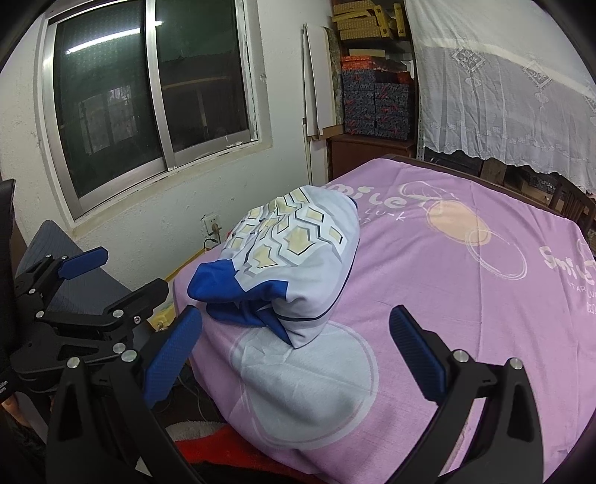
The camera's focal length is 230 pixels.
The purple table cover at x=465, y=290 and the folded garment at x=294, y=256 are 26 cm apart.
Pixel x=486, y=277 and pixel x=313, y=108 are 149 cm apart.
Pixel x=298, y=194 and pixel x=187, y=143 are 102 cm apart.
Pixel x=144, y=122 and pixel x=279, y=198 are 99 cm apart.
Between the folded garment at x=294, y=256 and pixel x=313, y=108, the object deeper in the scene is pixel x=313, y=108.
